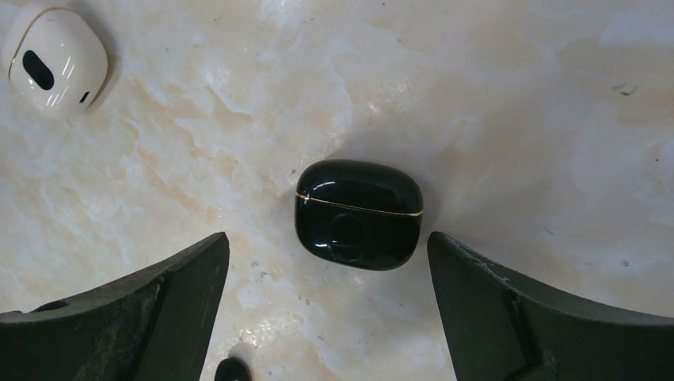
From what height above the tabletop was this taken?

roughly 14.6 cm

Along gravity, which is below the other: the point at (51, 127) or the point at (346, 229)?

the point at (51, 127)

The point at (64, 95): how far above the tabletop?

roughly 2.0 cm

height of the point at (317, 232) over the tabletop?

roughly 1.9 cm

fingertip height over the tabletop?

roughly 1.6 cm

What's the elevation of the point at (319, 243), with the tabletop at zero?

roughly 1.8 cm

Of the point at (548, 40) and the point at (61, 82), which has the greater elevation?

the point at (61, 82)

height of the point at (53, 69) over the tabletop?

roughly 2.3 cm

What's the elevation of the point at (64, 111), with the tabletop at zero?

roughly 1.6 cm

